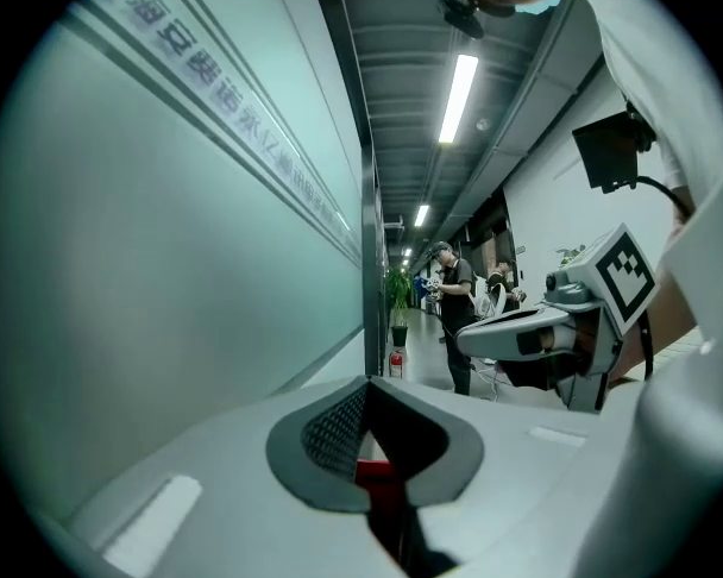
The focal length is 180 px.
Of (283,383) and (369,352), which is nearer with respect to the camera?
(283,383)

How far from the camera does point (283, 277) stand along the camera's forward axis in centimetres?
38.4

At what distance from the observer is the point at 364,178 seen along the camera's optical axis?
59.90 inches

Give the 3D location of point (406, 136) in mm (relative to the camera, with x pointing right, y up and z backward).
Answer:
(659, 2308, -2163)

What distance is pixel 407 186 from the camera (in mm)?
3615

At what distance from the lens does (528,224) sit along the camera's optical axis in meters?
2.556

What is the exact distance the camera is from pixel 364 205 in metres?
1.503

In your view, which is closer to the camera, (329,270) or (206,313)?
(206,313)

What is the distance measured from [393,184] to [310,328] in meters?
4.004

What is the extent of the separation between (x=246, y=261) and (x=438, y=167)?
3.674 metres

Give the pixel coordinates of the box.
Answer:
[373,470]

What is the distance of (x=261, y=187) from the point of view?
11.51 inches

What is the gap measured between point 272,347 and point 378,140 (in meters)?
3.141

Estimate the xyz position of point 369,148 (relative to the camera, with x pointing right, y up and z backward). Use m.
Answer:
(0.071, 1.440, -1.547)

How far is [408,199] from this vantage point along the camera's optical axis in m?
4.207

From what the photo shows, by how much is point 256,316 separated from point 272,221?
0.196 meters

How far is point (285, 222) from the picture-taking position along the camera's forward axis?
0.388m

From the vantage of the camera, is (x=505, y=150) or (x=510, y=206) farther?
(x=510, y=206)
